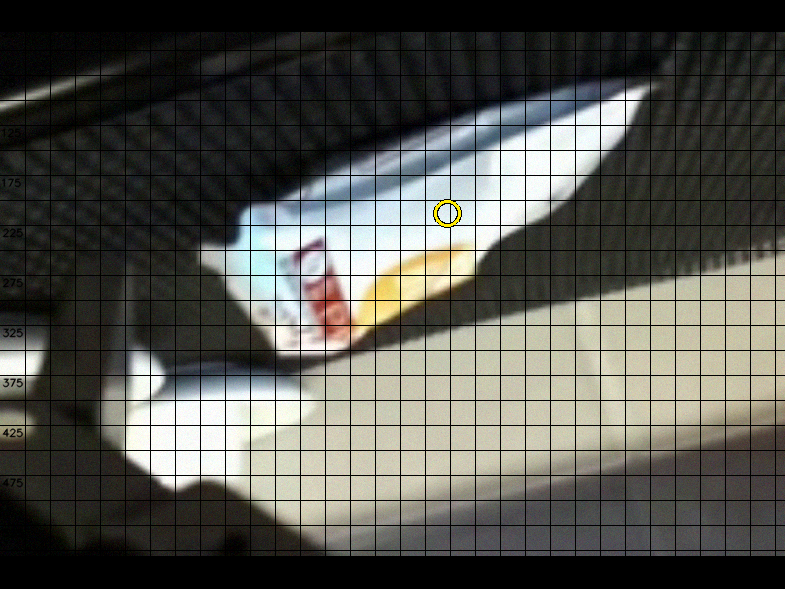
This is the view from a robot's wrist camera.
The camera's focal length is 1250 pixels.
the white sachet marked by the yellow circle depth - 9.2 inches
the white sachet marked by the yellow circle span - 3.2 inches
